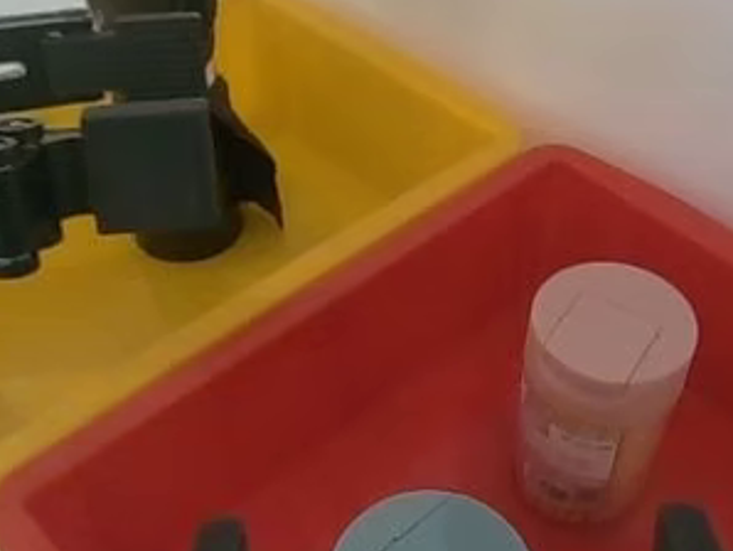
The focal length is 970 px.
depth of the spot at pixel x=156, y=463: 11.3 inches
the spot at pixel x=198, y=25 depth: 8.4 inches
the spot at pixel x=549, y=94 depth value: 15.3 inches
